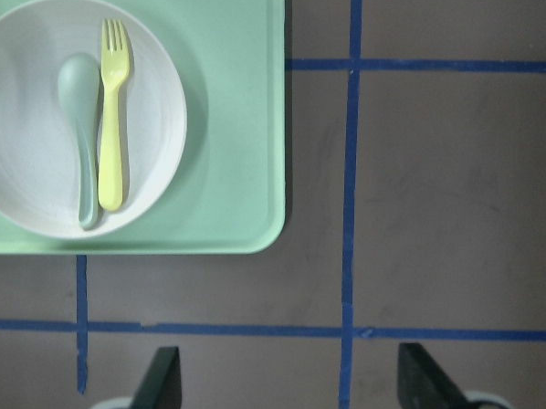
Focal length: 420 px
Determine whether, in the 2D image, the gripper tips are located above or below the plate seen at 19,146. In the 2D image, the gripper tips are below the plate seen at 19,146.
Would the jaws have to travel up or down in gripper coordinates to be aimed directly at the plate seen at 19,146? It's up.
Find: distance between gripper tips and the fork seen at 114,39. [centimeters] My estimate: 31.2 cm.
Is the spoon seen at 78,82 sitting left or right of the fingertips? For the spoon seen at 78,82, it's left.
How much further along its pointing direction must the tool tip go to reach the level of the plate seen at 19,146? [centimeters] 22.8 cm in the pointing direction.
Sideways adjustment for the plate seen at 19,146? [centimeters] Something like 22.6 cm to the left.
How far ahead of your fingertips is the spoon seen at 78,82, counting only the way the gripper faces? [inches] Close to 8.4 in.
